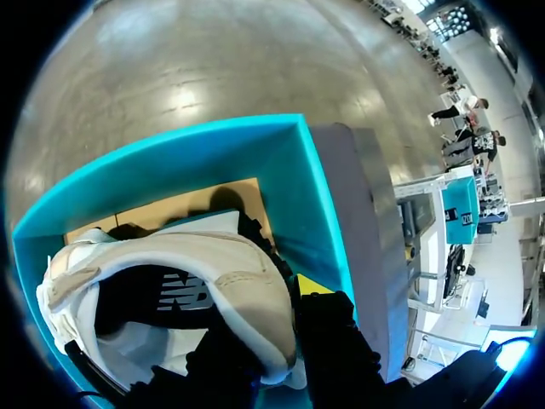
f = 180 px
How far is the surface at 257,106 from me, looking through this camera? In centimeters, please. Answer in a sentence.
The depth at the surface at 257,106 is 109.3 centimetres.
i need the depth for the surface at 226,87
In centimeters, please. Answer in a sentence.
The surface at 226,87 sits 101.6 centimetres from the camera.
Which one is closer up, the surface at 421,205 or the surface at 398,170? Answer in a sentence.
From the camera's viewpoint, the closer of the surface at 421,205 and the surface at 398,170 is the surface at 421,205.
